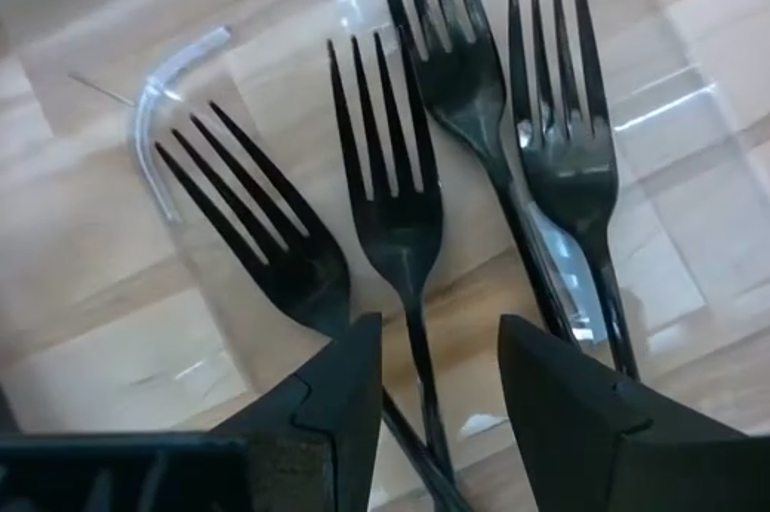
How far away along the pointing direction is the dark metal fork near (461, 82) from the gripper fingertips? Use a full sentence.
Along the tool axis, the dark metal fork near (461, 82) sits beyond the tool tip by 3.5 centimetres.
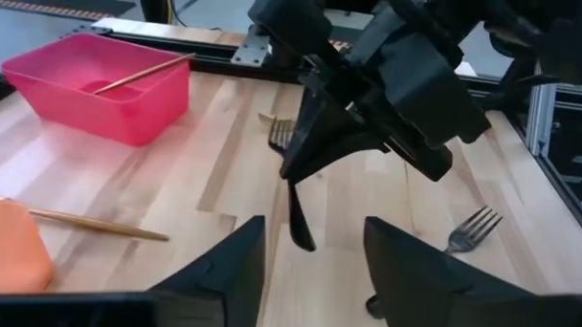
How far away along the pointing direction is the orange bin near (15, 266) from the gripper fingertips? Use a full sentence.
Along the tool axis, the orange bin near (15, 266) sits beyond the tool tip by 7.8 centimetres.
